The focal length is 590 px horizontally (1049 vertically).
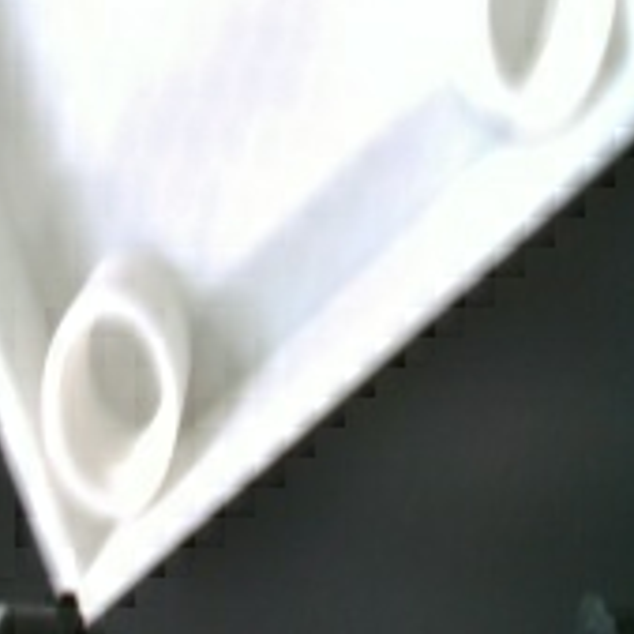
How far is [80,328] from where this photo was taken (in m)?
0.15

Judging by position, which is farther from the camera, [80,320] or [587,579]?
[587,579]

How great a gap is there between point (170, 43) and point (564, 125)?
4.29 inches

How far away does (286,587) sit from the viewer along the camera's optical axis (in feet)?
0.63

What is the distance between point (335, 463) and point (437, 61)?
0.07 metres

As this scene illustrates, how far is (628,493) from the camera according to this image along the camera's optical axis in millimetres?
195

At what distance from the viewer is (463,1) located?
0.541ft

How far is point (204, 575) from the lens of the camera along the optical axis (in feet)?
0.62

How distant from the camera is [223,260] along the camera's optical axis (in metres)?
0.17

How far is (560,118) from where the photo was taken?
0.17m

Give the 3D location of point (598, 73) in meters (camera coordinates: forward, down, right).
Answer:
(0.164, -0.037, 0.075)

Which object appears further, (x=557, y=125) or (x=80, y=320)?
(x=557, y=125)

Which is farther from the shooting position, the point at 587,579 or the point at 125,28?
the point at 587,579

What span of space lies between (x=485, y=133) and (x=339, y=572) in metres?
0.09

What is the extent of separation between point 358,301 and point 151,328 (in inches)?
2.32

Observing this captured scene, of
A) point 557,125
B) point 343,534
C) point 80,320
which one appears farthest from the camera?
point 343,534

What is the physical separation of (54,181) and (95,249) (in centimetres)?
1.5

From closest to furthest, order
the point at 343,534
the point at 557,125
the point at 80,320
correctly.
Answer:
1. the point at 80,320
2. the point at 557,125
3. the point at 343,534

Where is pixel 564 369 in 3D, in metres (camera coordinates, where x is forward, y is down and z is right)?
(0.187, 0.009, 0.076)

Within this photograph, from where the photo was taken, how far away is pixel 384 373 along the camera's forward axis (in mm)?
181

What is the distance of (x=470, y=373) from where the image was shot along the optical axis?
184 millimetres

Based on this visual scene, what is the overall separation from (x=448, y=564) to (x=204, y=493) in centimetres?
8.4

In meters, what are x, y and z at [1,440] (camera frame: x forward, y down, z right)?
(0.175, 0.021, -0.095)
